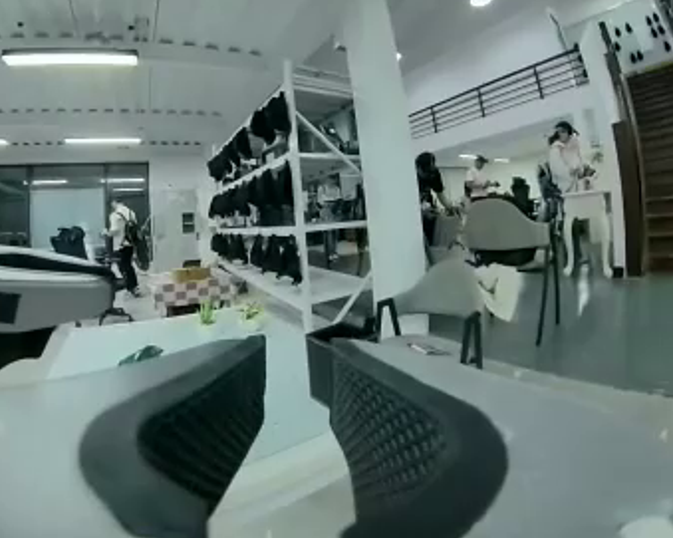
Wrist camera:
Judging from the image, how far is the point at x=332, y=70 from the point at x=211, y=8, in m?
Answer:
3.76 m
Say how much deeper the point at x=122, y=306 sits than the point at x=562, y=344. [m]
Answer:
1.98 m
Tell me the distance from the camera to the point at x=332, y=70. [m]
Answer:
4.85 m
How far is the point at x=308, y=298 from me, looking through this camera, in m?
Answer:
1.61 m
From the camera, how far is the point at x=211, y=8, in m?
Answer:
1.63 m
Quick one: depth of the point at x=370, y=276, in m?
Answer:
1.83 m
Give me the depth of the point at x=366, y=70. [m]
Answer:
1.49 m
